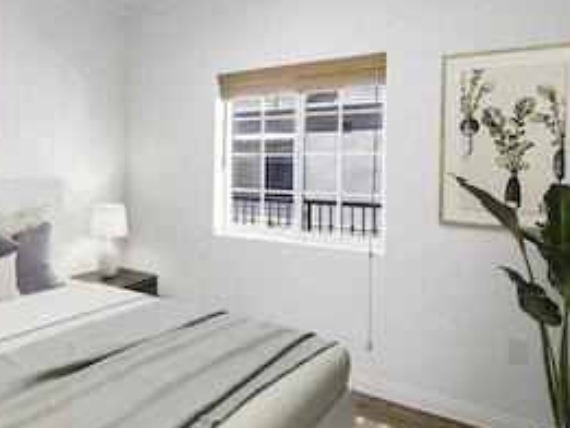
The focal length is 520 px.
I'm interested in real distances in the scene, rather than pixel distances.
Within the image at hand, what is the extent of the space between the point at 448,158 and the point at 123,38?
8.76 feet

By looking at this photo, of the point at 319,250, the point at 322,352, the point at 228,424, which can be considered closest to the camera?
the point at 228,424

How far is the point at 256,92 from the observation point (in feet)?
11.8

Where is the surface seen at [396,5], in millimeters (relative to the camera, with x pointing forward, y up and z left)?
(3116, 1231, -610)

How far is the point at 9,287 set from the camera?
8.31 feet

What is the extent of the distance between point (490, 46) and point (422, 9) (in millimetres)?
420

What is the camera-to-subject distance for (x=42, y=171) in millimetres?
3388

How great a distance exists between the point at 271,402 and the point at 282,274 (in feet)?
5.78

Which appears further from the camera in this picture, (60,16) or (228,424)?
(60,16)

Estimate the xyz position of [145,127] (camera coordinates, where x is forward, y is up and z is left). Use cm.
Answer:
(402, 71, 116)

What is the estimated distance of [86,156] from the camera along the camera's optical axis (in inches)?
148

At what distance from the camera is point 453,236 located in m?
3.09

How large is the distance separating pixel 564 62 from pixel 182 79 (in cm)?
237

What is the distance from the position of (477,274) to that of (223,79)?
2.02 meters

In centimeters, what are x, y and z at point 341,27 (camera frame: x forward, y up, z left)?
(328, 118, -32)

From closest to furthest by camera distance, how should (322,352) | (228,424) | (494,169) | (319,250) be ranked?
(228,424) < (322,352) < (494,169) < (319,250)

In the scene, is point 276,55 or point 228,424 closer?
point 228,424

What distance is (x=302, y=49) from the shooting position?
3.41 m

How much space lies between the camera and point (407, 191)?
319cm

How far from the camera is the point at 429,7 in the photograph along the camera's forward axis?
119 inches

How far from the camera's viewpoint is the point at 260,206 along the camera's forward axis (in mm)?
3847

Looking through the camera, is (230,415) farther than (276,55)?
No

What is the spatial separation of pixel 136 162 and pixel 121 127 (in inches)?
13.0
